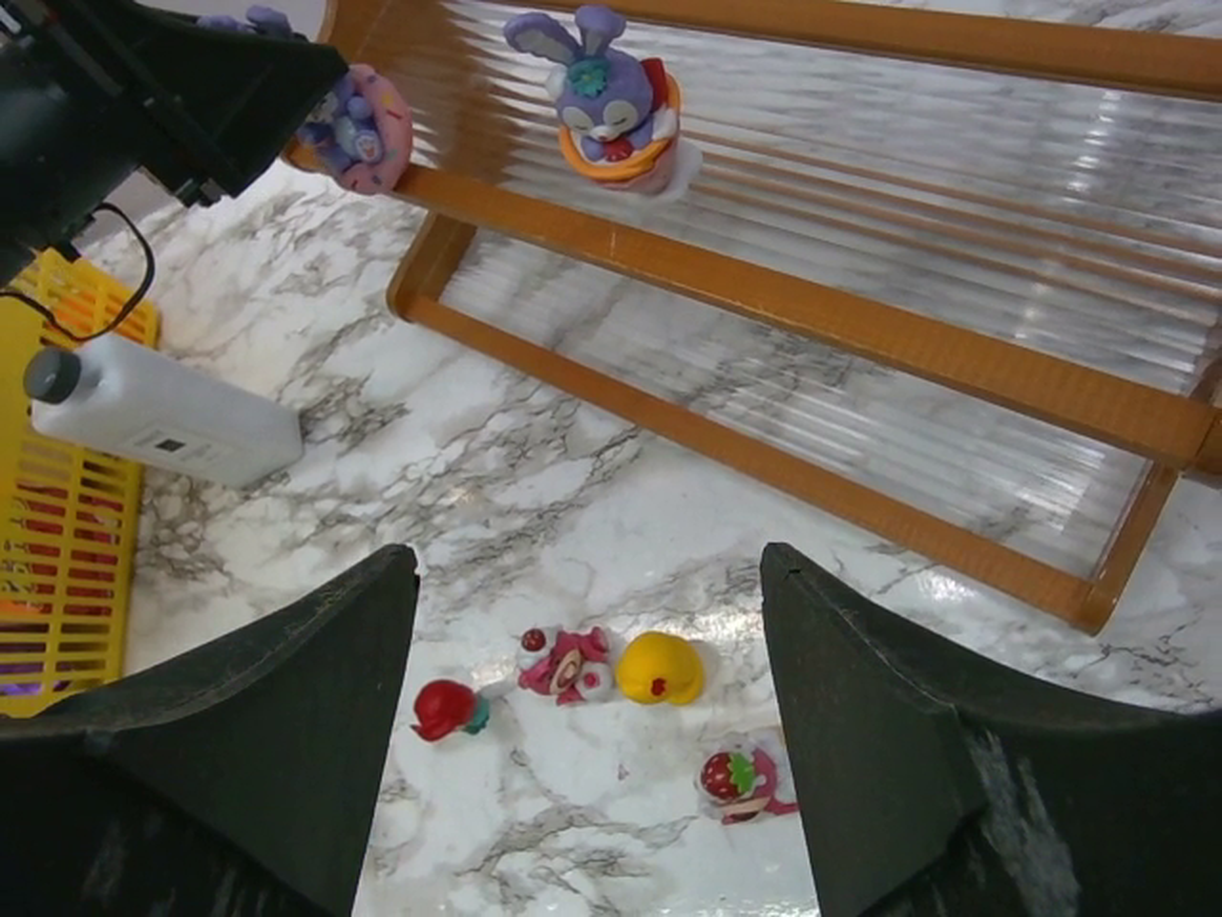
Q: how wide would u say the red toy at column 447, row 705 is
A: Just about 2.9 cm.
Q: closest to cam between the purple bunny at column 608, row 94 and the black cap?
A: Should be the purple bunny.
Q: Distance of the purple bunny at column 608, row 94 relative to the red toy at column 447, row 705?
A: It's about 33.6 cm.
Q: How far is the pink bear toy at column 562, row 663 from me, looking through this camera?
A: The depth is 41.3 cm.
